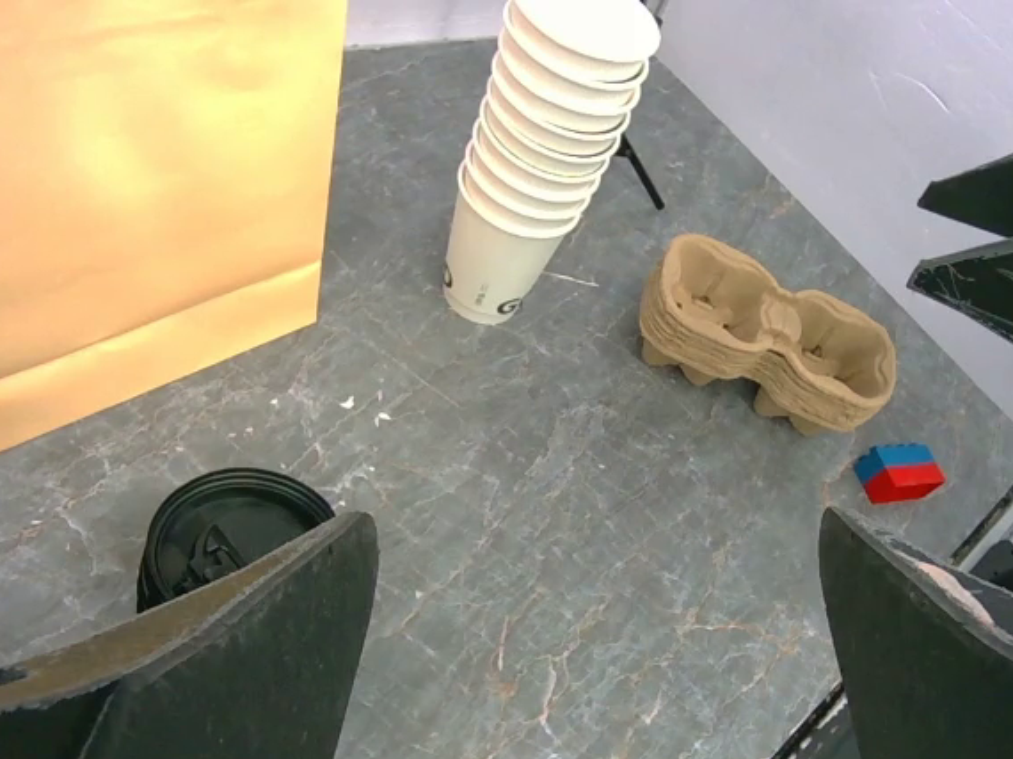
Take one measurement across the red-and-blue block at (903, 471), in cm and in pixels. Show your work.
Real size ≈ 7.4 cm
Endpoints: (857, 476), (941, 468)
Size in pixels = √((941 − 857)² + (476 − 468)²) = 84 px
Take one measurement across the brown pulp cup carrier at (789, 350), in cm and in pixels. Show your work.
Real size ≈ 21.7 cm
Endpoints: (645, 284), (890, 397)
Size in pixels = √((890 − 645)² + (397 − 284)²) = 270 px
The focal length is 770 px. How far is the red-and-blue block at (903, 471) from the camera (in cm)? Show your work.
Distance = focal length × real size / size in pixels = 770 × 7.4 / 84 = 67.8 cm
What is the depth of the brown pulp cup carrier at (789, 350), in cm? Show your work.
Distance = focal length × real size / size in pixels = 770 × 21.7 / 270 = 61.9 cm
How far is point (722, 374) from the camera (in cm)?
60.9
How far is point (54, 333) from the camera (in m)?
0.381
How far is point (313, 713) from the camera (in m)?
0.116
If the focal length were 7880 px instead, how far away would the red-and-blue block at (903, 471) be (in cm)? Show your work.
Distance = focal length × real size / size in pixels = 7880 × 7.4 / 84 = 694.2 cm
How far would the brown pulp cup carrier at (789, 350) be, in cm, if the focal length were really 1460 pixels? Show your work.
Distance = focal length × real size / size in pixels = 1460 × 21.7 / 270 = 117.3 cm
